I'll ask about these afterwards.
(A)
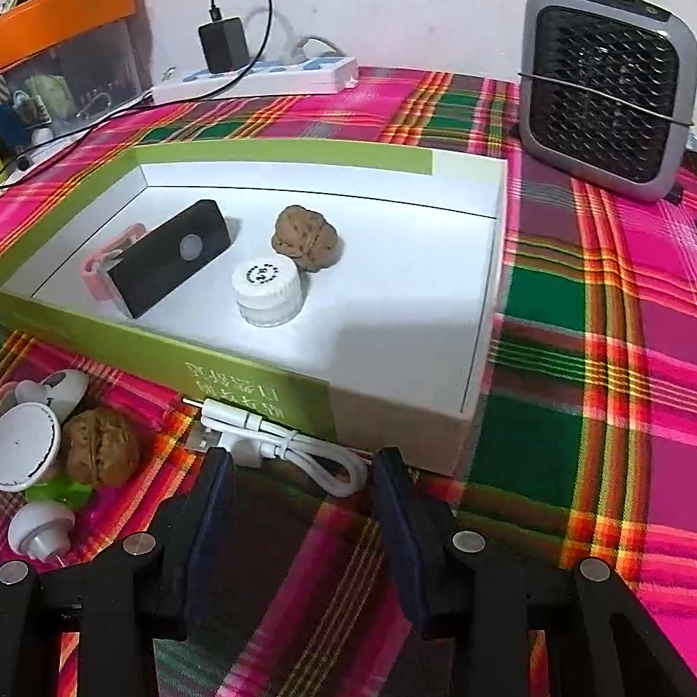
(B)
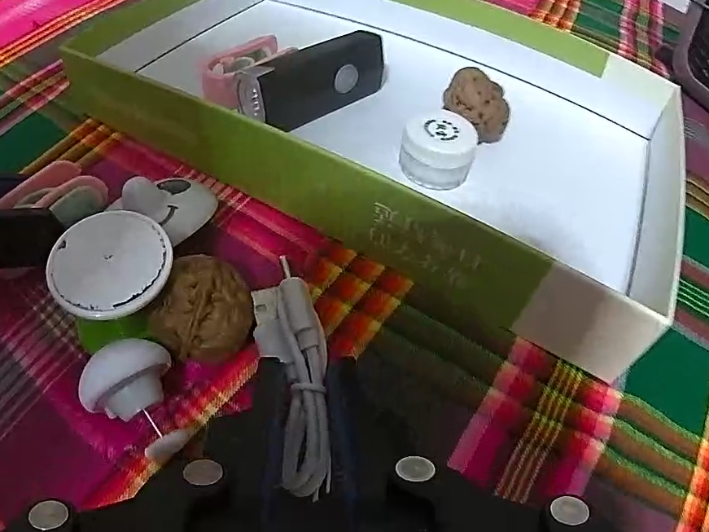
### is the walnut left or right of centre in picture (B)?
Left.

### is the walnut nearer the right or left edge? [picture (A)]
Left.

